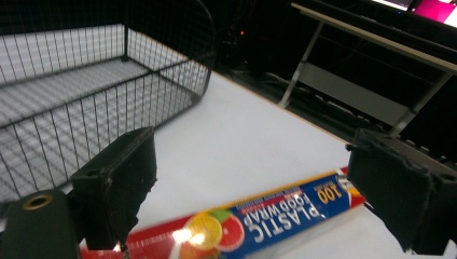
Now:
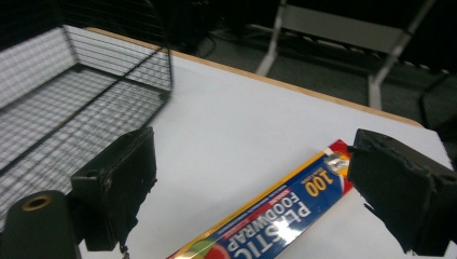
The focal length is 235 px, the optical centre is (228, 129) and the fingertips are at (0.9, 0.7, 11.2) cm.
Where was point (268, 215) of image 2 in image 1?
[282, 206]
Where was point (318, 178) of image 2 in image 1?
[329, 190]
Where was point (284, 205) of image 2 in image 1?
[296, 202]
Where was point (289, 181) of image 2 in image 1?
[303, 185]
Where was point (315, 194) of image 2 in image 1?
[325, 202]
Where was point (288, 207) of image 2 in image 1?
[300, 205]
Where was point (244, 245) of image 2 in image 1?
[258, 223]
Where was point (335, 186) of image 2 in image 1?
[344, 200]
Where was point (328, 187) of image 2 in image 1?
[337, 199]
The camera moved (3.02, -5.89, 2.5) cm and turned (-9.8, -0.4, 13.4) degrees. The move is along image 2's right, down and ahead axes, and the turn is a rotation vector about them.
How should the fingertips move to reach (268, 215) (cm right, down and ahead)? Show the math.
In image 1: (282, 206)
Lens distortion: small
Without the rotation = (282, 206) rotated by (9.8, 0.4, -13.4) degrees = (293, 150)
Disparity in y = 150 - 215 = -65 px
Pixels from centre = 150 - 129 = 21 px
Depth = (focal length × move down - pixels from centre × move ahead) / disparity = (235 × (-5.89) - 21 × 2.5) / (-65) = (-1384.15 - 52.5) / (-65) = -1436.65 / (-65) = 22.1 cm
Right of the camera = (x - centre x) × depth / focal length = (268 - 228) × 22.1 / 235 = 3.8 cm
Down from the camera = (y - centre y) × depth / focal length = (215 - 129) × 22.1 / 235 = 8.1 cm
From the fingertips = (right, down, depth) - fingertips = (3.8, 8.1, 22.1) - (0.9, 0.7, 11.2) = (2.9, 7.4, 10.9) cm
Between the fingers? no
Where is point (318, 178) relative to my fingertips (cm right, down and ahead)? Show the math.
In image 1: (329, 190)
Lens distortion: small
Without the rotation = (329, 190) rotated by (9.8, 0.4, -13.4) degrees = (335, 124)
Disparity in y = 124 - 178 = -54 px
Pixels from centre = 124 - 129 = -5 px
Depth = (focal length × move down - pixels from centre × move ahead) / disparity = (235 × (-5.89) - (-5) × 2.5) / (-54) = (-1384.15 - (-12.5)) / (-54) = -1371.65 / (-54) = 25.4 cm
Right of the camera = (x - centre x) × depth / focal length = (318 - 228) × 25.4 / 235 = 9.7 cm
Down from the camera = (y - centre y) × depth / focal length = (178 - 129) × 25.4 / 235 = 5.3 cm
From the fingertips = (right, down, depth) - fingertips = (9.7, 5.3, 25.4) - (0.9, 0.7, 11.2) = (8.8, 4.6, 14.2) cm
Between the fingers? no
